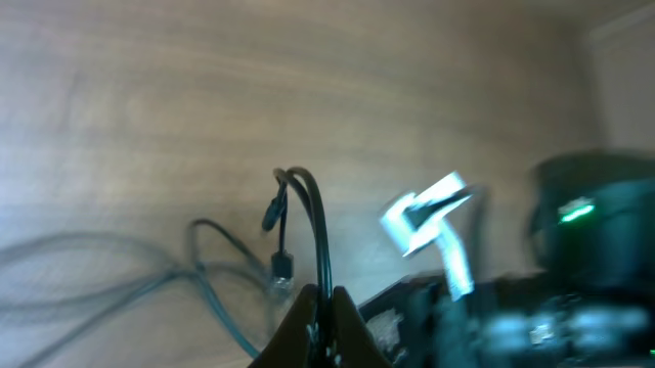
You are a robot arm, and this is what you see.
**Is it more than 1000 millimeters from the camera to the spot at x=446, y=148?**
no

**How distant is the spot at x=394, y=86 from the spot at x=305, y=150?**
167 millimeters

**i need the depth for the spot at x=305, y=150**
344 millimeters

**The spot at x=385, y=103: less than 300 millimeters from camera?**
no

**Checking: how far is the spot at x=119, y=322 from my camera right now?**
238 millimeters

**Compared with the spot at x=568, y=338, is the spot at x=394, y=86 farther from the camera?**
yes

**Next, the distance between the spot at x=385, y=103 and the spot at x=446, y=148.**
114 millimeters

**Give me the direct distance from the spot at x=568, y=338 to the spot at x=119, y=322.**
285 millimeters

